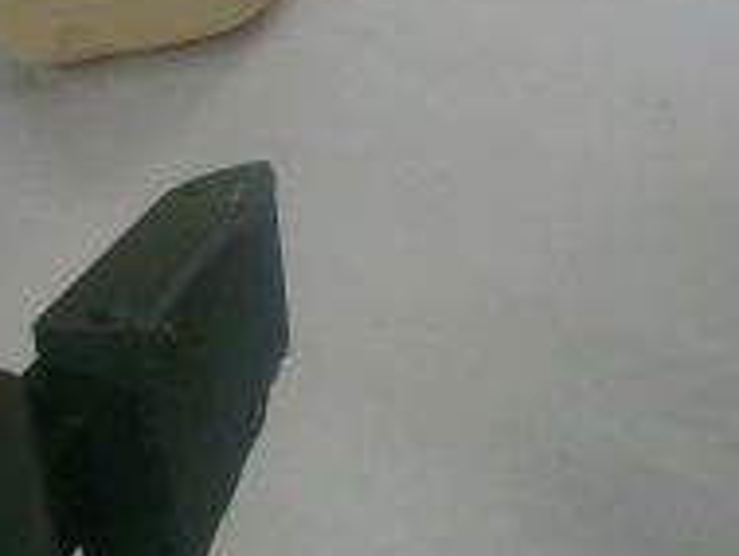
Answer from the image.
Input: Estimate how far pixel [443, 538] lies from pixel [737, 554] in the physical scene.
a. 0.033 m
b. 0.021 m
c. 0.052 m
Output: c
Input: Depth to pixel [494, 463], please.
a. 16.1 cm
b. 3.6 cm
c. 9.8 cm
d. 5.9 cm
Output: a
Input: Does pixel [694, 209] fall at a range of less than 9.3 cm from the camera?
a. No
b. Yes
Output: a
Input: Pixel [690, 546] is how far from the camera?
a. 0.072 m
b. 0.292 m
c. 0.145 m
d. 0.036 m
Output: c
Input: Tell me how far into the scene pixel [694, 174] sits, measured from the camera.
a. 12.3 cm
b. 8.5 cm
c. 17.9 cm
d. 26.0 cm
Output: c
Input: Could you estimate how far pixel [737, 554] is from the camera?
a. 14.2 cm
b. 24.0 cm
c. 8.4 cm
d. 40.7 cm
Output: a
